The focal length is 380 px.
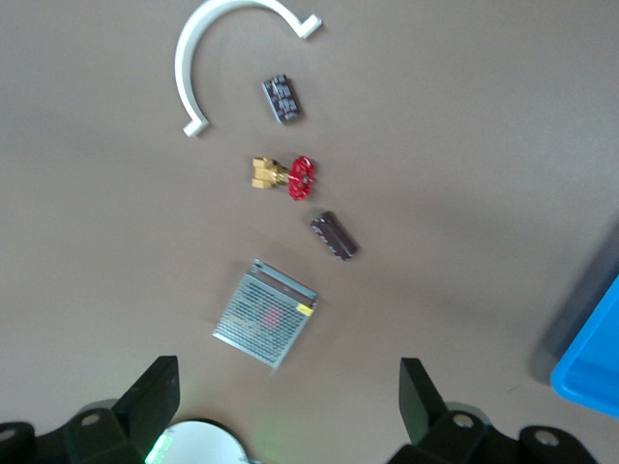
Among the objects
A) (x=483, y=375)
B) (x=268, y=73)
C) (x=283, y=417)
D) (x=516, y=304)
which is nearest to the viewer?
(x=268, y=73)

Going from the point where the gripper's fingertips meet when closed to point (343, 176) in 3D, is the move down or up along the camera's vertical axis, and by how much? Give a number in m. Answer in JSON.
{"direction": "up", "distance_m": 0.136}

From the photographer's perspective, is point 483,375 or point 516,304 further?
point 483,375

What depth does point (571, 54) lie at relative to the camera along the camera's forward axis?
391 mm

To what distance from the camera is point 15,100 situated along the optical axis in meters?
0.49

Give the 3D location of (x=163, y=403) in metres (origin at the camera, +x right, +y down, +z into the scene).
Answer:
(-0.054, 0.061, 0.136)

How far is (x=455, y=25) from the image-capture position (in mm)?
397

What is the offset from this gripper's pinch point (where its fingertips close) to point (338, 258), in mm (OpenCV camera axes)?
(42, -34, 308)

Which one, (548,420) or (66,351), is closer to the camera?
(548,420)

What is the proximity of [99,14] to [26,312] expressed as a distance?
461 millimetres

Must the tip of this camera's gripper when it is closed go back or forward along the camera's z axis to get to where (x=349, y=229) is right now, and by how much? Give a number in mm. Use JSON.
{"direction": "forward", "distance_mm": 319}

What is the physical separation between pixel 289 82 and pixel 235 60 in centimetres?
6.9

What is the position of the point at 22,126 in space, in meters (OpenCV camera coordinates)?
(-0.388, -0.147, 0.498)

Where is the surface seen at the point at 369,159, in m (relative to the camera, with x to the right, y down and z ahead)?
(0.069, -0.093, 0.452)

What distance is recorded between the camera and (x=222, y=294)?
0.54m

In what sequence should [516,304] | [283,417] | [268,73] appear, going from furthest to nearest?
1. [283,417]
2. [516,304]
3. [268,73]

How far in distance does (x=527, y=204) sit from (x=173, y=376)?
17.29 inches

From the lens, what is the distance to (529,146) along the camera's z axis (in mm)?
424

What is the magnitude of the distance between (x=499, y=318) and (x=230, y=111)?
43.5cm

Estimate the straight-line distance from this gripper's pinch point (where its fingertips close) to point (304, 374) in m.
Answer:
0.42

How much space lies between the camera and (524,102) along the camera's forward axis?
1.348ft

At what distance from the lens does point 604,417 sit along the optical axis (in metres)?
0.52

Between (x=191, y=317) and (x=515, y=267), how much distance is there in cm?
45.0

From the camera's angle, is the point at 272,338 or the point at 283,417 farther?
the point at 283,417

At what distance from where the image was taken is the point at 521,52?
0.40 metres

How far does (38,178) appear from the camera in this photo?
0.52 m

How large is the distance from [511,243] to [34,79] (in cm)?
63.7
